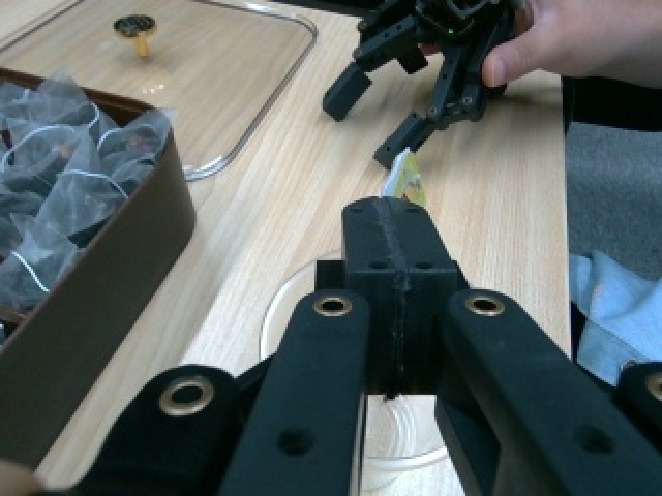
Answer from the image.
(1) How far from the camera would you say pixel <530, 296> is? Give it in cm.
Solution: Somewhere near 25.3 cm.
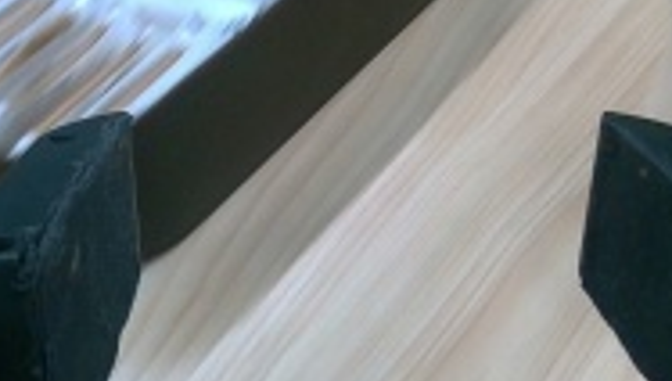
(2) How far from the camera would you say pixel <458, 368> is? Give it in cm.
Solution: Somewhere near 22.4 cm.
